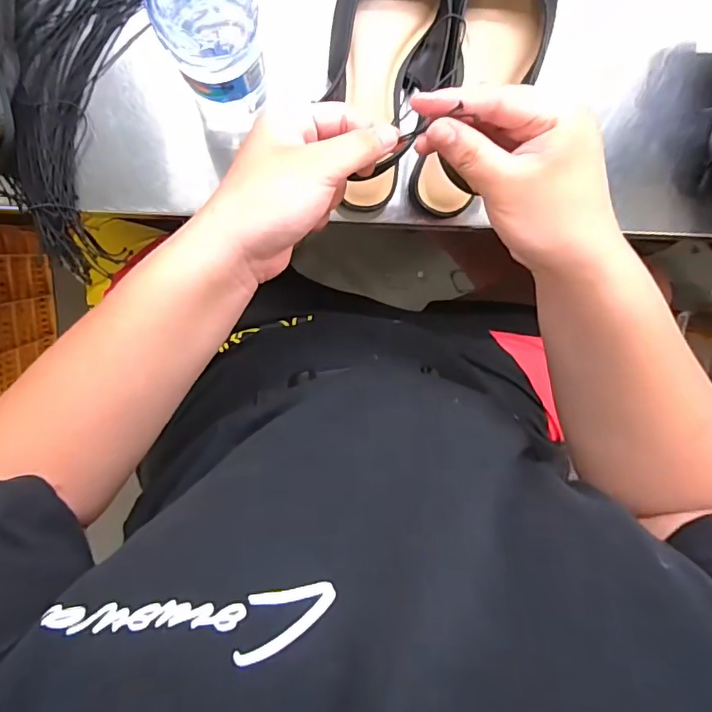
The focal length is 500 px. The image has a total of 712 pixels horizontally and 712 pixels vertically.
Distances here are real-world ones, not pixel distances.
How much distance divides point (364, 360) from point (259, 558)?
0.712 ft

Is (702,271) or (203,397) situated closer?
(203,397)

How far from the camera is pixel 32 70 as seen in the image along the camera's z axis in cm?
36.2

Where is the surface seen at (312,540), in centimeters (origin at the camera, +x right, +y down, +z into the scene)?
(-2.2, 8.0, 24.0)

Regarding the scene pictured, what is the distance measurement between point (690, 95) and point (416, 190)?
0.867 feet

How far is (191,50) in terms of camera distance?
0.952 feet

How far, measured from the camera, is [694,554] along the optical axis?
1.164 ft

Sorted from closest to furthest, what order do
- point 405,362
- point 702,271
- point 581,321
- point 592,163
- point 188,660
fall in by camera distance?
1. point 188,660
2. point 592,163
3. point 581,321
4. point 405,362
5. point 702,271

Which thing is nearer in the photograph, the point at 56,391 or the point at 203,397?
the point at 56,391

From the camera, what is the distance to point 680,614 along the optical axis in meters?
0.25

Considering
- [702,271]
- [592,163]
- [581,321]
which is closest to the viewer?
[592,163]

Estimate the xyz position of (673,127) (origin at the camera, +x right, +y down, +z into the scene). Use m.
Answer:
(0.281, -0.209, 0.461)

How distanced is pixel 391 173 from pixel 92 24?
27.9 cm

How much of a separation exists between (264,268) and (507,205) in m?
0.15

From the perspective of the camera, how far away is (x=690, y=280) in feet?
4.69

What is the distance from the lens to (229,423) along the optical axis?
39.5 cm

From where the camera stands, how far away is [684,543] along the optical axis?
36.3 centimetres

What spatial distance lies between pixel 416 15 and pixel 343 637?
43.2 centimetres

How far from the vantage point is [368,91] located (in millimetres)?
393

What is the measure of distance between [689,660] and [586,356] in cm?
17.9

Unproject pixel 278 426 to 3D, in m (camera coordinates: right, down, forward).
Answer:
(-0.051, 0.041, 0.323)

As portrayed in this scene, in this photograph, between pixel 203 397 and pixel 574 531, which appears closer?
pixel 574 531

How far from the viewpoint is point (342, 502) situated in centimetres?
26.4
